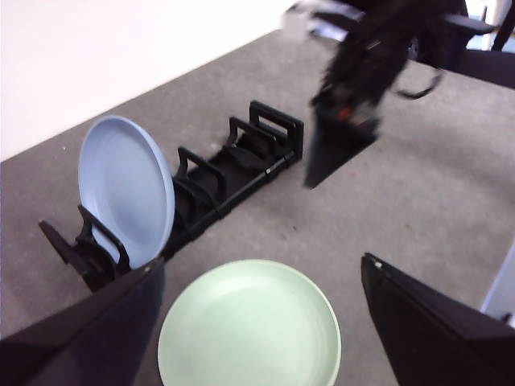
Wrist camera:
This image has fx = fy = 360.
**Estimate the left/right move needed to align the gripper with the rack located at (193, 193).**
Left: 97 millimeters

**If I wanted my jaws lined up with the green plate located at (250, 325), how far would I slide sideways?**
Left: 16 millimeters

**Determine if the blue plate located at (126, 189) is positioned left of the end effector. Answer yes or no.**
Yes

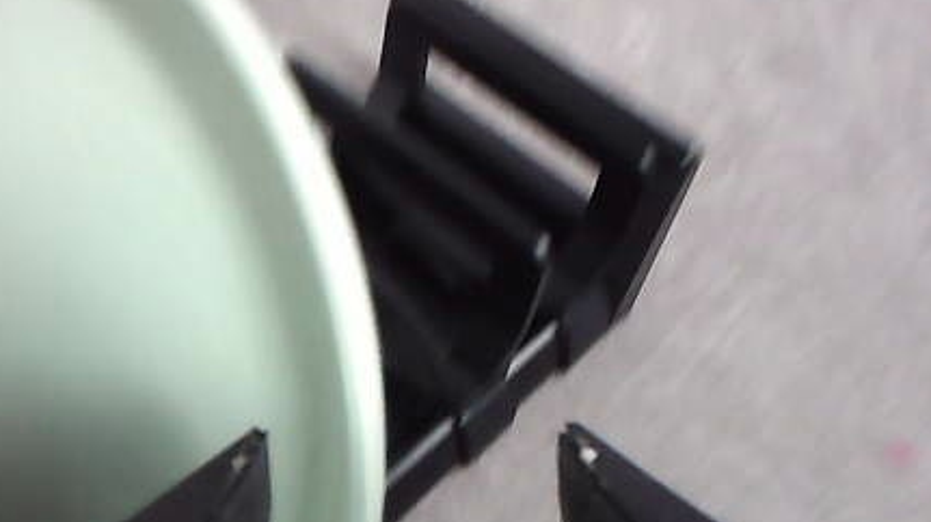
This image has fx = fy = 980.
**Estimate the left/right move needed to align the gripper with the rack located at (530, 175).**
Right: 37 millimeters

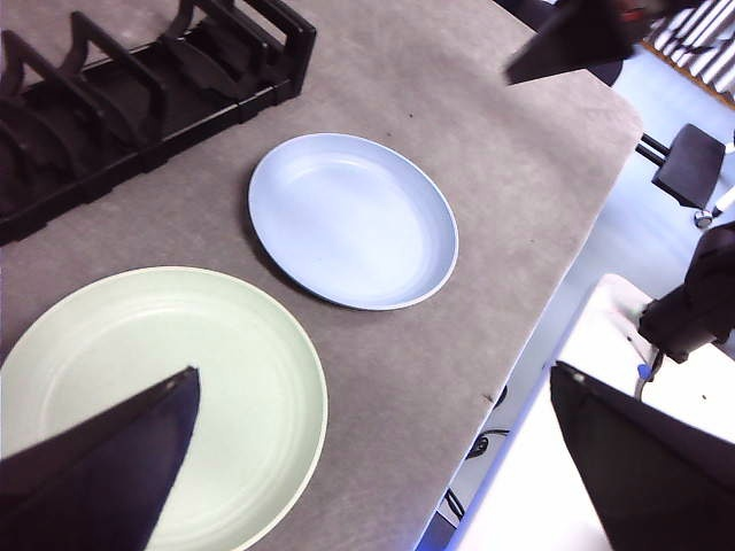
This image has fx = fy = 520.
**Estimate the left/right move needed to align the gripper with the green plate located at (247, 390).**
Left: 92 millimeters

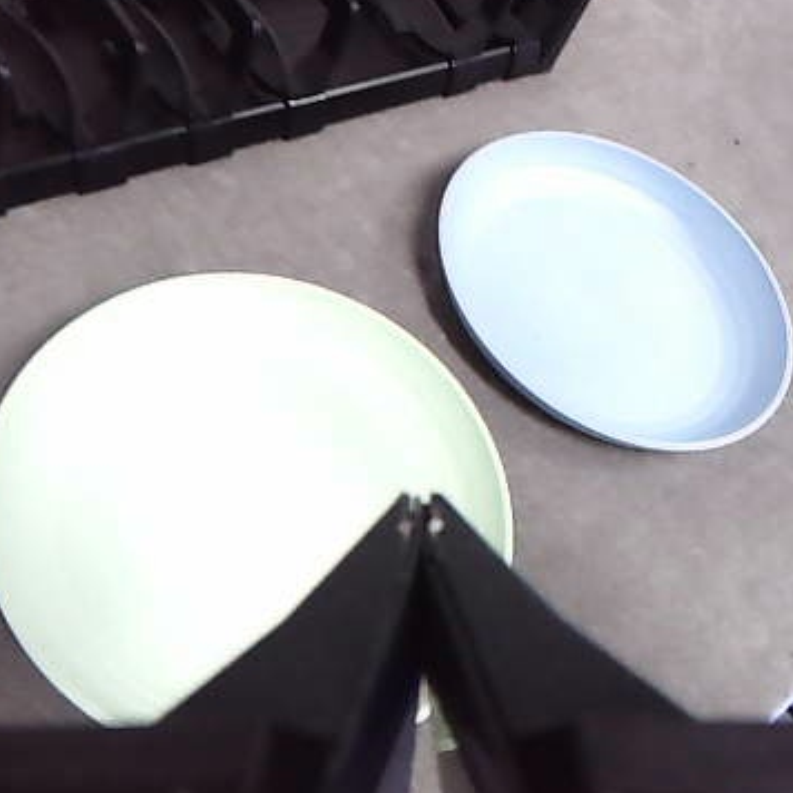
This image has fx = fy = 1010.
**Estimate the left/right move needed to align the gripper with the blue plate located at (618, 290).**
Right: 106 millimeters

